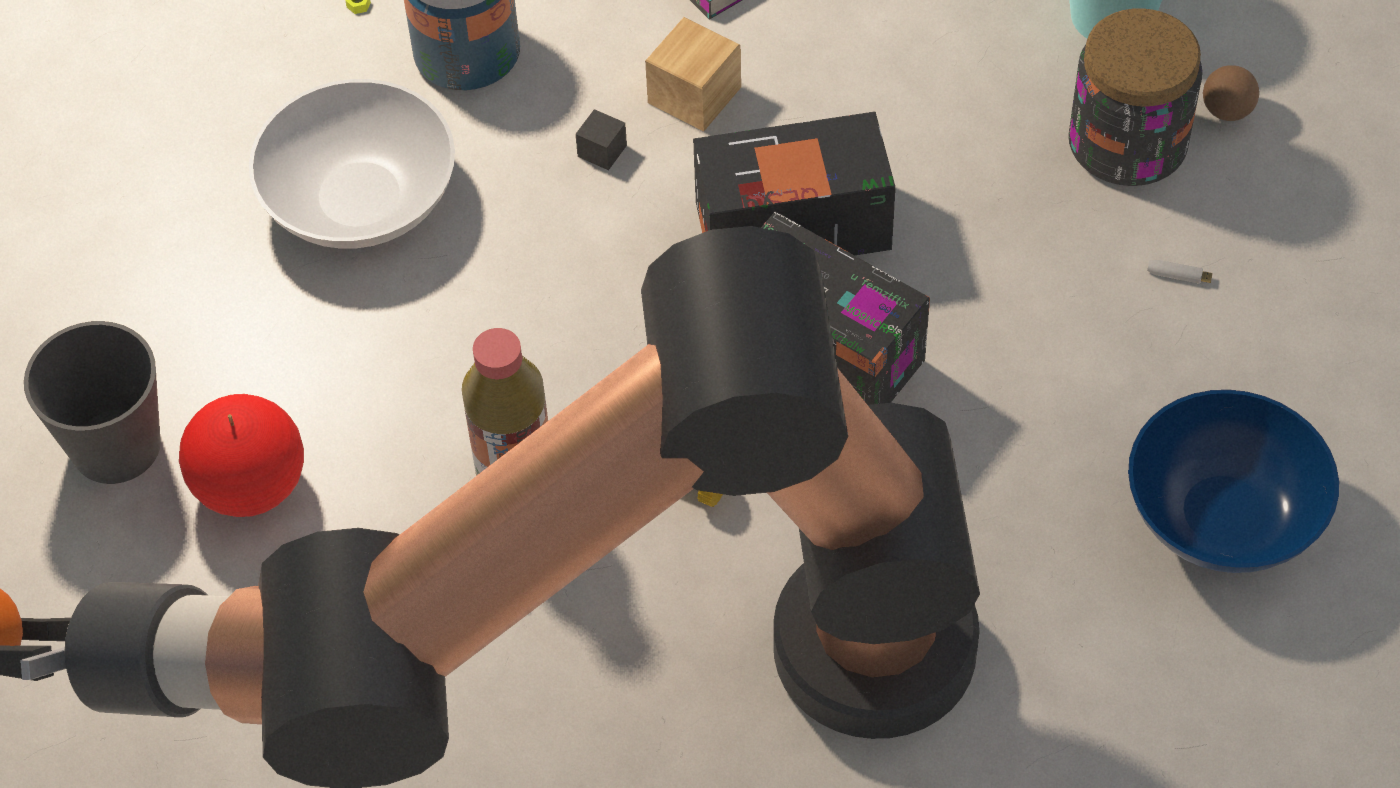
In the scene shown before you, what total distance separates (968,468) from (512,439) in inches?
12.08

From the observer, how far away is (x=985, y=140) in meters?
1.99

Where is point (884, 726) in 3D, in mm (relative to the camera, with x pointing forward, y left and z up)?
(1707, -114, -205)

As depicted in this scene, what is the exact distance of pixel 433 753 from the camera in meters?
1.48

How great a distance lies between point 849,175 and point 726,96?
162mm

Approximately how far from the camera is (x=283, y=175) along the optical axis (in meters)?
1.96

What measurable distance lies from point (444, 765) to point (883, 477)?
1.202 ft

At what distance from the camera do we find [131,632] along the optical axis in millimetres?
1524

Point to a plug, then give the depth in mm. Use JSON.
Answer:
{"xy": [1179, 271], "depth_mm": 1908}

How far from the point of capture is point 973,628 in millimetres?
1727

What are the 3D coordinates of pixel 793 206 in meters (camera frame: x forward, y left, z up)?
(1.872, -0.063, 0.127)

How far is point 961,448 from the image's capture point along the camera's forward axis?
72.52 inches

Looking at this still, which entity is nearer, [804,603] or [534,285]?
[804,603]

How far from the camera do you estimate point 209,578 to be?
5.907 feet

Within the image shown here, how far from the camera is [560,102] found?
6.608ft

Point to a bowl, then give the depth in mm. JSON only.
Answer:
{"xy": [1233, 480], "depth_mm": 1819}

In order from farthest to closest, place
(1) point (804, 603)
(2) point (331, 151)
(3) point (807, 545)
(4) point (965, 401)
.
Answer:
(2) point (331, 151)
(4) point (965, 401)
(1) point (804, 603)
(3) point (807, 545)

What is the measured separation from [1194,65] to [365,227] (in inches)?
23.08
